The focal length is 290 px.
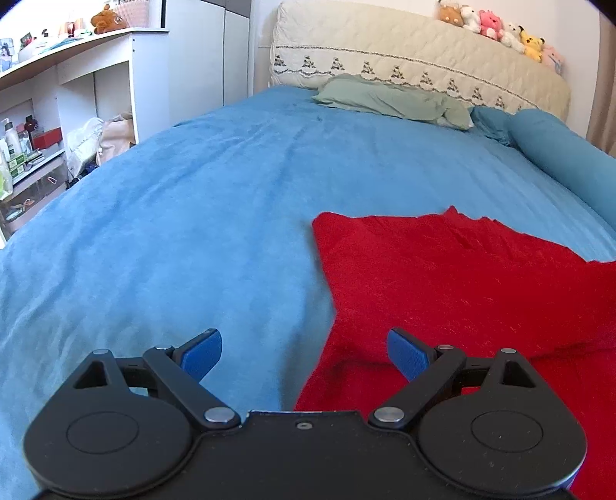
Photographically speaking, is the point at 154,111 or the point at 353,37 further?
the point at 353,37

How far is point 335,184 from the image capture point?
389 millimetres

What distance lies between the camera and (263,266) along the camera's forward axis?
0.789ft

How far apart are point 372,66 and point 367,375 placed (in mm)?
1533

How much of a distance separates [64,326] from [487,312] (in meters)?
0.350

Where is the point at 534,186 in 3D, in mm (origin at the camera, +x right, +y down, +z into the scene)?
(594, -208, 545)

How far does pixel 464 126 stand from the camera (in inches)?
36.32

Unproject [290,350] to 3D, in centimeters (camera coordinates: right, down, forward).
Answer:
(-1.0, 5.4, 17.9)

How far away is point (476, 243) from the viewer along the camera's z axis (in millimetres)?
295

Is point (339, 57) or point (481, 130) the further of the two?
point (339, 57)

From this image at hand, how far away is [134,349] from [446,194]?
1.486 feet

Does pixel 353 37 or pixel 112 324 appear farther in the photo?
pixel 353 37

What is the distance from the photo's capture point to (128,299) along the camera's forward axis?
194 millimetres

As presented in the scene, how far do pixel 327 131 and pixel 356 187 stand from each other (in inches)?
12.79

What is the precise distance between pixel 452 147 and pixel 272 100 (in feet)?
2.140

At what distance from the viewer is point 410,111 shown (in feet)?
3.125

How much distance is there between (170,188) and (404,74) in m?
1.392

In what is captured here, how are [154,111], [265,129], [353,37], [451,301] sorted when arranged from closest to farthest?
[451,301] < [265,129] < [154,111] < [353,37]

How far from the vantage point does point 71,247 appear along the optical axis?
232 millimetres

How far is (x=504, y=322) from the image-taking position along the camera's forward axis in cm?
20.2

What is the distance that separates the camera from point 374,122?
80.4cm

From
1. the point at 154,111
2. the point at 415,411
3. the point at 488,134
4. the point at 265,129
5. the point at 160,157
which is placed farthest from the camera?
the point at 488,134

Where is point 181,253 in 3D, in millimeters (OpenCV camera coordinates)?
(-113, -12, 243)
